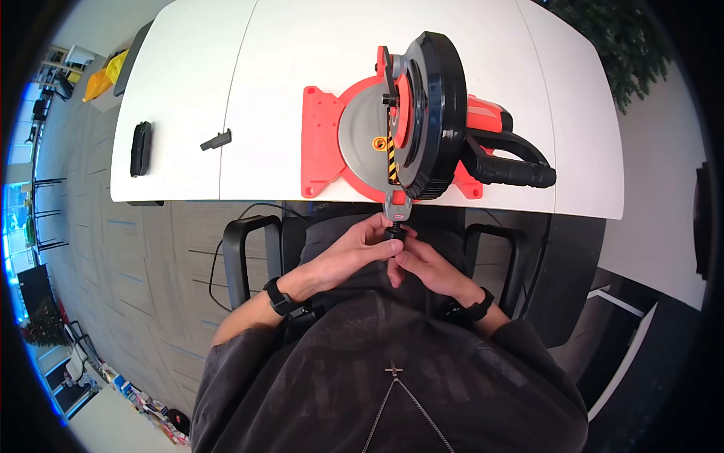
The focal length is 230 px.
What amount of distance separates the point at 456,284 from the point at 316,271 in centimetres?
20.5

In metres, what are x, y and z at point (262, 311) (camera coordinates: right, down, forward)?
(-0.147, 0.139, 0.316)

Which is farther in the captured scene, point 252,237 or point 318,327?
point 252,237

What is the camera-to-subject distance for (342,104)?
273 mm

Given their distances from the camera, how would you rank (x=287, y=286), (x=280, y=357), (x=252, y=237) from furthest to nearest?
(x=252, y=237) → (x=287, y=286) → (x=280, y=357)

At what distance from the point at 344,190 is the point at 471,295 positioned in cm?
25.4

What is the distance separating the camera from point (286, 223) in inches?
22.17

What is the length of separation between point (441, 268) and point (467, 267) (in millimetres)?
313

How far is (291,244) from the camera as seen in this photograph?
0.56 metres

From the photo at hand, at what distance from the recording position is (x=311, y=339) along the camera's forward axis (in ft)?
0.89

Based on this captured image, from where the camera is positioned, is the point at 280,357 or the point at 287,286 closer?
the point at 280,357

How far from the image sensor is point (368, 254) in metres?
0.29

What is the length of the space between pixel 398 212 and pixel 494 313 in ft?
0.83

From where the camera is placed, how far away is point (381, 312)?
34.9 cm

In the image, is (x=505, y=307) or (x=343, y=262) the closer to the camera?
(x=343, y=262)

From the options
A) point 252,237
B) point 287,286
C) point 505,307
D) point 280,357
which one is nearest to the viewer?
point 280,357

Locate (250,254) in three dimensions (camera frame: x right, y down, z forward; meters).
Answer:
(-0.593, 0.180, 1.170)

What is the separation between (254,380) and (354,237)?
0.24 metres

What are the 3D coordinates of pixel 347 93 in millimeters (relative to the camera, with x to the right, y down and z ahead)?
(-15, -174, 282)

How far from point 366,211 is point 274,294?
0.757 ft

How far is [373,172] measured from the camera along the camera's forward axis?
11.15 inches

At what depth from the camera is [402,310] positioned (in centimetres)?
35.9

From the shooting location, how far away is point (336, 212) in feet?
1.48
